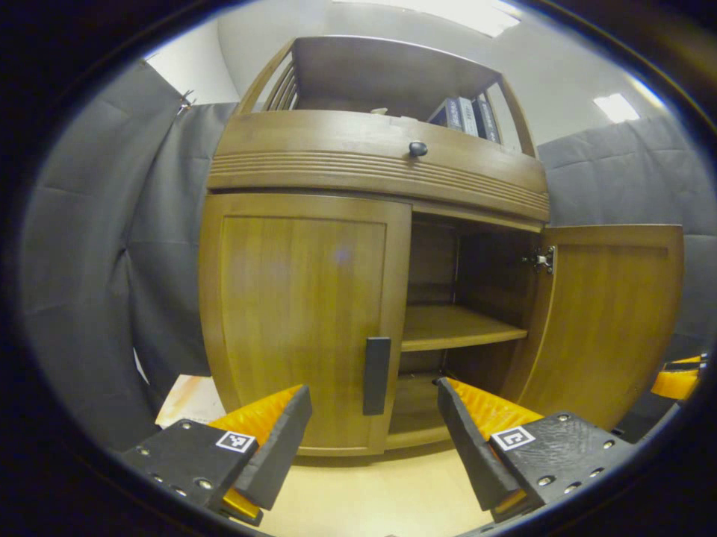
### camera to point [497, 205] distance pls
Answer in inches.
around 13.0 in

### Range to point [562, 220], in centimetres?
around 80.5 cm

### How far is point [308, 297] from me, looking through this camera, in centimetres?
around 31.0 cm

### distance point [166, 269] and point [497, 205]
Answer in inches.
around 39.0 in

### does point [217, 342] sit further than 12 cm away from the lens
yes

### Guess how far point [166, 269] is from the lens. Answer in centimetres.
around 66.1 cm

